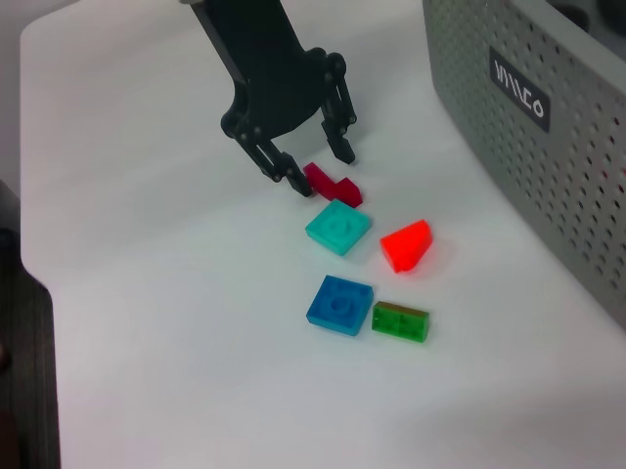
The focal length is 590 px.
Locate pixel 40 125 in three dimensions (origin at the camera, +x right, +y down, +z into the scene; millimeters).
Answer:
(-268, -108, 575)

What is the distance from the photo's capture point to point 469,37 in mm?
338

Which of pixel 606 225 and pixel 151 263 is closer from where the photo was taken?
pixel 606 225

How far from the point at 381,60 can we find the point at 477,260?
226mm

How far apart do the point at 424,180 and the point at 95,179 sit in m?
0.277

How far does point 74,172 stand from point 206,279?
193mm

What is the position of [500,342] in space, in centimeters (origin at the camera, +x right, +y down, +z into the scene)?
(10.0, 5.8, 33.0)

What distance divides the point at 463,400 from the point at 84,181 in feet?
1.183

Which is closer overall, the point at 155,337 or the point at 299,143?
the point at 155,337

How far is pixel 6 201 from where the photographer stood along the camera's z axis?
161.7cm

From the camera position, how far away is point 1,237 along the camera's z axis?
1.674m

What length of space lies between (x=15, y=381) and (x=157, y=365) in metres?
1.196

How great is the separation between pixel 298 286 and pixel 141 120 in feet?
0.838

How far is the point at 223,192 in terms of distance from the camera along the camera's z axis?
0.457 meters

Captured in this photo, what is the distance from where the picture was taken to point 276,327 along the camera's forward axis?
0.371m

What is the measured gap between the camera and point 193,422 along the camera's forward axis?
1.132ft

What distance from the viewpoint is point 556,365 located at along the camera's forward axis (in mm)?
316

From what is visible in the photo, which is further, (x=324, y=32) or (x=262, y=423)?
(x=324, y=32)

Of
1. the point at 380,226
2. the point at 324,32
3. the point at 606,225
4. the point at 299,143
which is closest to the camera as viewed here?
the point at 606,225

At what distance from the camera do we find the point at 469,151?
422mm

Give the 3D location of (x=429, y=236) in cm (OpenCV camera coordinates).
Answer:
(7.0, -0.1, 37.4)

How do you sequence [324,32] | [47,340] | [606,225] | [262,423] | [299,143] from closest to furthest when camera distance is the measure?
[606,225] → [262,423] → [299,143] → [324,32] → [47,340]

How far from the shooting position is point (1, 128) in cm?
80.6
